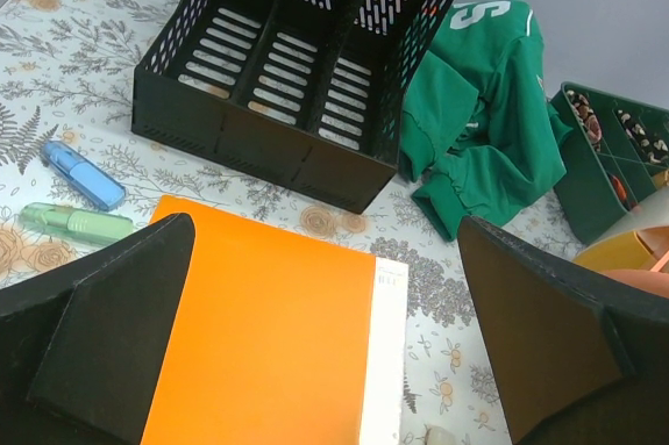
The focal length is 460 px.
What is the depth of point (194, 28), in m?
0.54
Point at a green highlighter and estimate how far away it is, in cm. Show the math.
Location: (97, 228)
Opposite edges: (73, 239), (78, 209)
Apparent size = sqrt((78 - 73)**2 + (239 - 209)**2) = 30 px
True size ~ 2.4 cm
Distance = focal length * true size / apparent size = 460 * 2.4 / 30 = 36.8 cm
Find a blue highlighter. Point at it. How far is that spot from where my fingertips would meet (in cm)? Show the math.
Where the fingertips would meet: pixel (325, 226), depth ~ 14.9 cm
Blue highlighter: pixel (80, 173), depth ~ 39.4 cm
Ahead = object depth - fingertip depth = 39.4 - 14.9 = 24.5 cm
Right of the fingertips ~ -21.5 cm
Down from the fingertips ~ -1.6 cm
Total distance = sqrt(ahead**2 + right**2 + down**2) = sqrt(24.5**2 + (-21.5)**2 + (-1.6)**2) = 32.6 cm
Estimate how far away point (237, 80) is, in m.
0.52
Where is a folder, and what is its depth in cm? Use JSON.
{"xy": [287, 341], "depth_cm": 38.3}
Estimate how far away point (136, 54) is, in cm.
51.0
